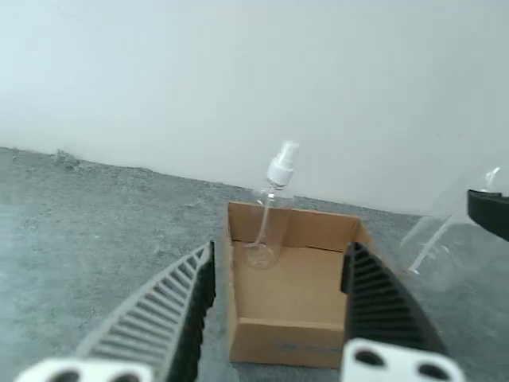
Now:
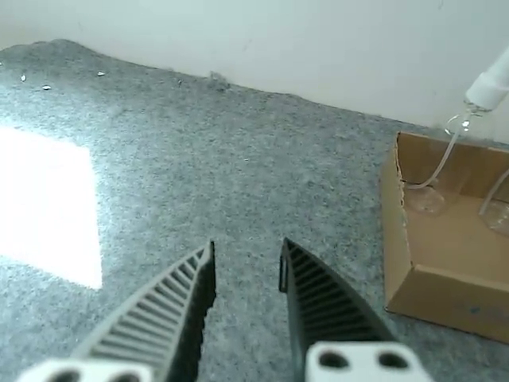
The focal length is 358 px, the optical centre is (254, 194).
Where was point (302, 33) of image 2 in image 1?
[146, 115]
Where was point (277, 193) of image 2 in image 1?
[126, 268]
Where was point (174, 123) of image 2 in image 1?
[17, 206]
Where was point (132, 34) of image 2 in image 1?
out of view
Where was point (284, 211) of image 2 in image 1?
[134, 283]
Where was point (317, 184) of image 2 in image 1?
[167, 253]
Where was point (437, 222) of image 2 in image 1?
[267, 273]
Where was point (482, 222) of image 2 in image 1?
[301, 267]
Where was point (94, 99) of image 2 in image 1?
out of view
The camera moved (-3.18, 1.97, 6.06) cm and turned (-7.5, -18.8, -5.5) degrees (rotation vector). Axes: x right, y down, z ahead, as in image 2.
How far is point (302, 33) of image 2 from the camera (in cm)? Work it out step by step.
In image 1: (146, 115)
Lens distortion: small
Corrected for the turn = (146, 115) rotated by (7.5, 18.8, 5.5) degrees = (275, 64)
Parallax in y = 64 - 33 = 31 px
Pixels from centre = 64 - 194 = -130 px
Depth = (focal length * move down - pixels from centre * move ahead) / parallax = (358 * 1.97 - (-130) * 6.06) / 31 = (705.26 - (-787.8)) / 31 = 1493.06 / 31 = 48.2 cm
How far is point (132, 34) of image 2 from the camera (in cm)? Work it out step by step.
In image 1: out of view, so can't triangulate
Estimated depth ~ 55.9 cm
